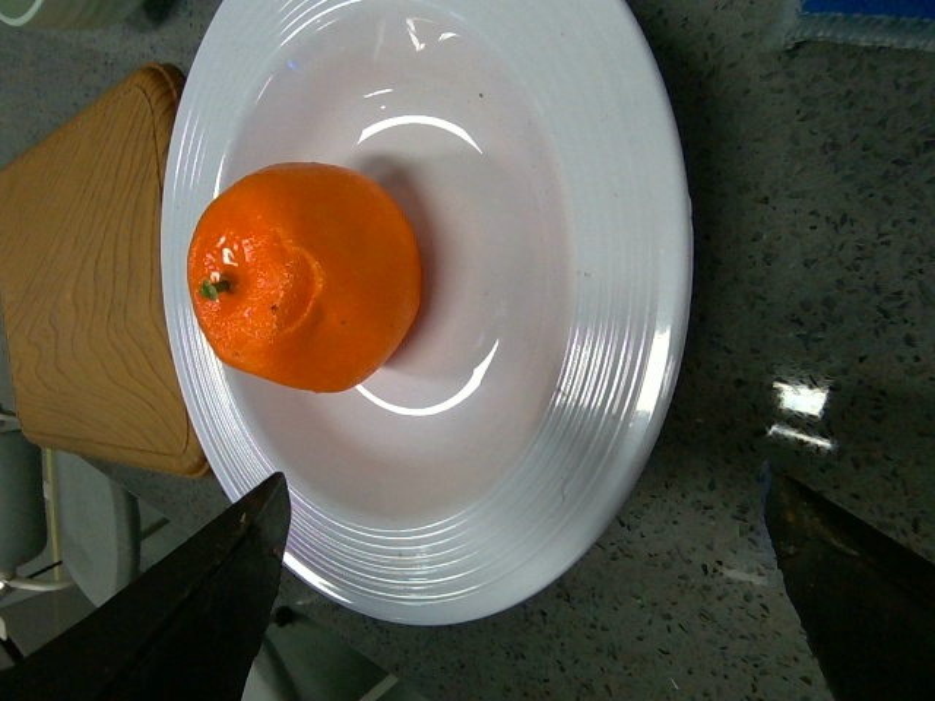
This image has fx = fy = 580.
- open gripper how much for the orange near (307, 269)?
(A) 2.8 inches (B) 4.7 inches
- (A) 2.8 inches
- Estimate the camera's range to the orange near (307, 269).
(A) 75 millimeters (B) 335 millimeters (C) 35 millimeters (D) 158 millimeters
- (D) 158 millimeters
